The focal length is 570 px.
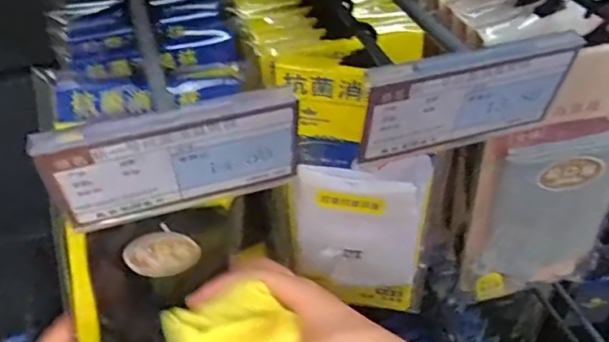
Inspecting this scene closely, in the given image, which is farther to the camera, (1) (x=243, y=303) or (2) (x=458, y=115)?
(1) (x=243, y=303)

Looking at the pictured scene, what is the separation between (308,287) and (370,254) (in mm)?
67

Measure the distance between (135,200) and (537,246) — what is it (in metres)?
0.31

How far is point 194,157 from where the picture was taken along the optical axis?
18.3 centimetres

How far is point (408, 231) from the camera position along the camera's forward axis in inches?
15.30

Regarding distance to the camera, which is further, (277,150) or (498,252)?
(498,252)

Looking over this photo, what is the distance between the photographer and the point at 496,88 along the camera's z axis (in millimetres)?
200

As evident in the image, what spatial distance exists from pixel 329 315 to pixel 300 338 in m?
0.03

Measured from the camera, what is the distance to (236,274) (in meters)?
0.37

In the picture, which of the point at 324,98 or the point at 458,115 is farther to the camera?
the point at 324,98

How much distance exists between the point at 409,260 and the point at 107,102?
9.26 inches

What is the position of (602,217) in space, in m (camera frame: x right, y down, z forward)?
(0.205, 0.032, 0.391)

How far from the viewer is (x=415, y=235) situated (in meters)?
0.39

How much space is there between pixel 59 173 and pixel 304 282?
0.22m

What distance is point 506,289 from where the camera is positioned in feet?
1.40

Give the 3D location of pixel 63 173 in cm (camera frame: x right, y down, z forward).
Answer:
(-7.2, 0.1, 17.0)

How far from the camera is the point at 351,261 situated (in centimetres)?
42.0

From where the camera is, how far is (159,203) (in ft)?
0.64

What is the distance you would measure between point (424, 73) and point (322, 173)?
0.621 feet

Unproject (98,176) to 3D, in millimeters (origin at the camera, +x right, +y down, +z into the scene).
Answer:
(-64, 2, 175)

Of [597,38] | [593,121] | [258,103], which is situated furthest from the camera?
[593,121]

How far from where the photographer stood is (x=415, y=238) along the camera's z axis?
39.3 cm

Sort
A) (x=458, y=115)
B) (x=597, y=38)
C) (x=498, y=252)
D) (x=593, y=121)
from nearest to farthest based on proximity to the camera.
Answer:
(x=458, y=115) < (x=597, y=38) < (x=593, y=121) < (x=498, y=252)
